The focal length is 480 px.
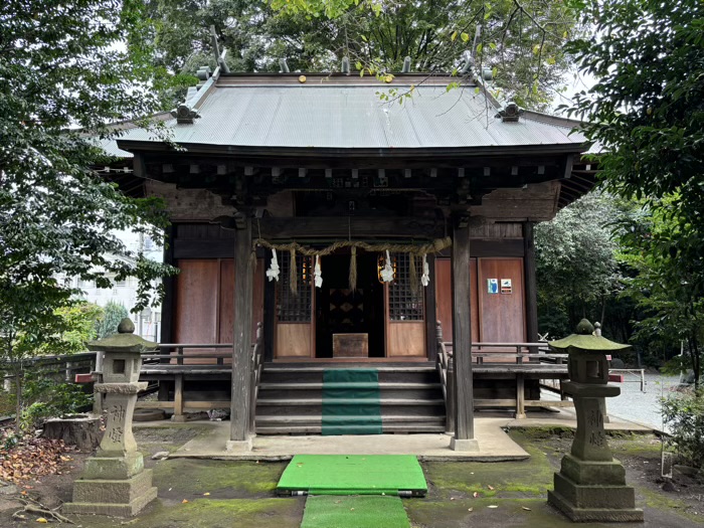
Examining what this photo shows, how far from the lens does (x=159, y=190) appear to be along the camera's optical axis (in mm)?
9242

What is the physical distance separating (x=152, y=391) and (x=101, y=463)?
7.00 m

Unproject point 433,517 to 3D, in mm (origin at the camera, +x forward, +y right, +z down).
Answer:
(4766, 806, 2492)

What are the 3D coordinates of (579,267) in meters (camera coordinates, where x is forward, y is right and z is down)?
(19.14, 9.00, 0.12)

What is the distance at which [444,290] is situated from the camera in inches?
394

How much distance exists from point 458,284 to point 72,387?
6671mm

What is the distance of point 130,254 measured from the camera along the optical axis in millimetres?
6301

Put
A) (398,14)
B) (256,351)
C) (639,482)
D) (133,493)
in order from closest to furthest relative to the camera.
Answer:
(133,493) < (639,482) < (256,351) < (398,14)

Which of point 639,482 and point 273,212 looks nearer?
point 639,482

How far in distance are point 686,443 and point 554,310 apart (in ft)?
69.5

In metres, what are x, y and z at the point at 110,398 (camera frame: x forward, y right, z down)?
(5.19, -2.59, 1.44)

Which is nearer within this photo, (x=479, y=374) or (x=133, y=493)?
(x=133, y=493)

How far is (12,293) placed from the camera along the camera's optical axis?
522 cm

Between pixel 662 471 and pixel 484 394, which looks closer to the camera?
pixel 662 471

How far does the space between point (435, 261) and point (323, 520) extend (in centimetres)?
633

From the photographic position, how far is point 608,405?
1277 centimetres

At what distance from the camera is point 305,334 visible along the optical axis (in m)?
9.52

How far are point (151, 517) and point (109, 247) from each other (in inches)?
120

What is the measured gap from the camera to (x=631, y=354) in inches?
992

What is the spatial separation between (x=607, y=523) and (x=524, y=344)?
4.61 m

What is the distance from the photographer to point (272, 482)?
5.81m

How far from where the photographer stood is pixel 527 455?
6738 mm

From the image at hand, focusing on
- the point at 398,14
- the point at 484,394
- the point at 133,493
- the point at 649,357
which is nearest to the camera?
the point at 133,493
